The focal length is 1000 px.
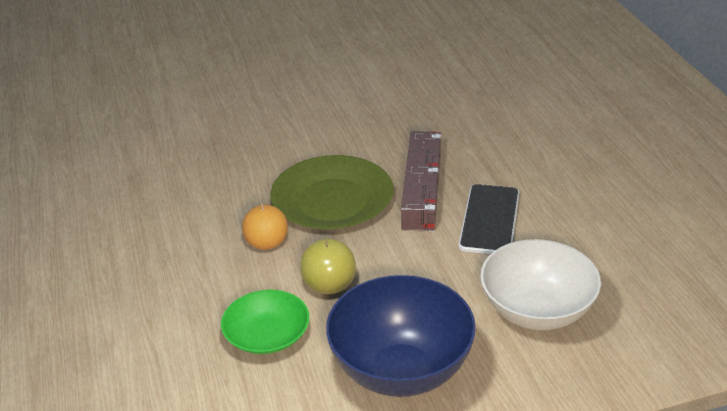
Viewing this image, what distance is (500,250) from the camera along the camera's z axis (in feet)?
4.138

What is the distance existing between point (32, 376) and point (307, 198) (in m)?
0.451

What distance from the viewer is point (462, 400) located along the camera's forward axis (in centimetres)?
113.4

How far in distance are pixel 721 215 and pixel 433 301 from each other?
462 mm

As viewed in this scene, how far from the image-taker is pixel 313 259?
1247mm

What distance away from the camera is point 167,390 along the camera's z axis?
3.816 feet

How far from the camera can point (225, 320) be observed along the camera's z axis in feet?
4.004

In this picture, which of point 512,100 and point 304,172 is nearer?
point 304,172

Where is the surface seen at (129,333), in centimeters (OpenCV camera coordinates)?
(-28.8, 15.9, 124.0)

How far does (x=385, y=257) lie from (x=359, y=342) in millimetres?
176

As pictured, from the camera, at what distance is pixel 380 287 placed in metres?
1.204

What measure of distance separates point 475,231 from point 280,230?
0.265m

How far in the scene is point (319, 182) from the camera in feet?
4.819

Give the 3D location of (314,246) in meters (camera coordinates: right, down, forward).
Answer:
(-0.062, 0.052, 1.261)

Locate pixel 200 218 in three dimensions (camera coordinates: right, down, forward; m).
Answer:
(-0.230, 0.018, 1.419)

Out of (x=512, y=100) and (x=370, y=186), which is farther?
(x=512, y=100)

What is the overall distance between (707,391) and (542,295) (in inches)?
9.14

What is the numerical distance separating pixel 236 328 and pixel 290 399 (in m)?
0.132

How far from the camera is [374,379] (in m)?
1.076

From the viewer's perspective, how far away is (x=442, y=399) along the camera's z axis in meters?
1.136
